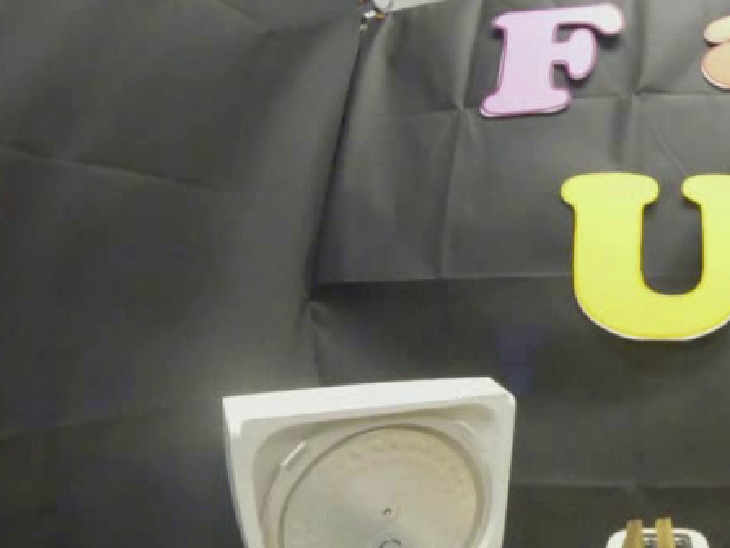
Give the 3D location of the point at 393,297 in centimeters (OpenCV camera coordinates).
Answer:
(5.9, 5.4, 106.9)

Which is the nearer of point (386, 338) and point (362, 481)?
point (362, 481)

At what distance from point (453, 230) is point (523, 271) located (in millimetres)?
177

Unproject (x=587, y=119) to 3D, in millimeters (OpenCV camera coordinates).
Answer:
(419, -371, 956)

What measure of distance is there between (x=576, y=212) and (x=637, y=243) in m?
0.14

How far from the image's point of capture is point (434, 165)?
109.8 centimetres

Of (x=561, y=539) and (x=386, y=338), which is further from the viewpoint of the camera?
(x=386, y=338)

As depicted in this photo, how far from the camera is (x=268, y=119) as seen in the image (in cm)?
108.7

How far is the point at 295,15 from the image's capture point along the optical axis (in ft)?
3.75

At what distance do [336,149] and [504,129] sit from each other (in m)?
0.41

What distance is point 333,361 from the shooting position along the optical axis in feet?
3.64

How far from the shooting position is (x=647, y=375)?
790 millimetres

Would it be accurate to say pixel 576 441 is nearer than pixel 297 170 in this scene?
Yes

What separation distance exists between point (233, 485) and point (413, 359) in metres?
0.71

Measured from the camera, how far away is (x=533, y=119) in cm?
101.5

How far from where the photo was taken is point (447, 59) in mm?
1169

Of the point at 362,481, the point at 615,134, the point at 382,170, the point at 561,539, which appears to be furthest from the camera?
the point at 382,170

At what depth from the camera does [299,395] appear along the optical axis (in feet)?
1.29

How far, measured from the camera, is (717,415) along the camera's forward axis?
0.71 meters

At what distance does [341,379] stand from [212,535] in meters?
0.46

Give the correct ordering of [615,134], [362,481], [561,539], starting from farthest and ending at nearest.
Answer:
[615,134], [561,539], [362,481]

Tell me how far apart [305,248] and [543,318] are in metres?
0.54

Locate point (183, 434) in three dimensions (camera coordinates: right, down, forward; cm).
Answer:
(-34.4, 28.5, 84.7)
